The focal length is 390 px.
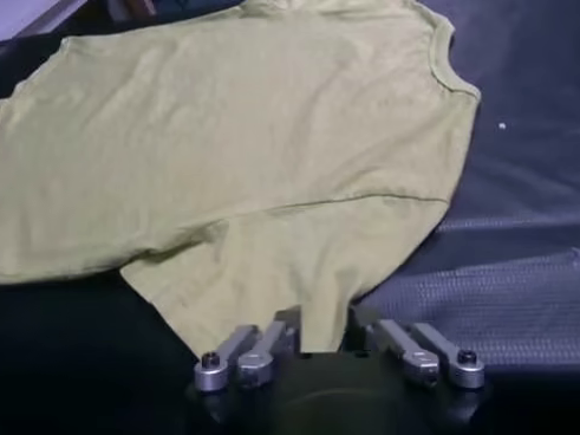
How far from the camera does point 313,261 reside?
0.860ft

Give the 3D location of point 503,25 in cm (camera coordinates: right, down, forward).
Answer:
(22.8, -20.5, 40.5)

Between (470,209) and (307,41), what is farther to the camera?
(307,41)

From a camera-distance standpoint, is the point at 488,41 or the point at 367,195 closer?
the point at 367,195

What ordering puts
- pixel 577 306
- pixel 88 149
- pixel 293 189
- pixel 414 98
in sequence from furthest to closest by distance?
pixel 88 149, pixel 414 98, pixel 293 189, pixel 577 306

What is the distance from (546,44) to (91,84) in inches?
21.22

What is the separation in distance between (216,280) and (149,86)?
31.9 cm

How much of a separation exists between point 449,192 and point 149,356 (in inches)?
9.18

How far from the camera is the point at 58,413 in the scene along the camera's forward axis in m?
0.244

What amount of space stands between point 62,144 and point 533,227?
462mm

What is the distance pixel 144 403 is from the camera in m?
0.234

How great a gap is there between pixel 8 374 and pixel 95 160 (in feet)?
0.695

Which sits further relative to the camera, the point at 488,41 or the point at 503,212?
the point at 488,41

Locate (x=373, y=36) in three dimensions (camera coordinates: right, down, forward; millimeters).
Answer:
(97, -209, 447)

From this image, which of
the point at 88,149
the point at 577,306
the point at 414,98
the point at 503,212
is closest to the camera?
the point at 577,306

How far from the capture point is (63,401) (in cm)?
24.7

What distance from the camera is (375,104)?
1.187 ft

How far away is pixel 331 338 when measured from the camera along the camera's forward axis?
0.246m

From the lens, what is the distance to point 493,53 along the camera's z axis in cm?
37.7

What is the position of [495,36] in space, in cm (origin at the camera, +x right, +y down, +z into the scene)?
(21.4, -18.9, 39.6)

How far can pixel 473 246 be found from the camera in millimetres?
248

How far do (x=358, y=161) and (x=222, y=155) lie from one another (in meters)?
0.127

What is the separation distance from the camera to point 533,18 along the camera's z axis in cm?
40.1
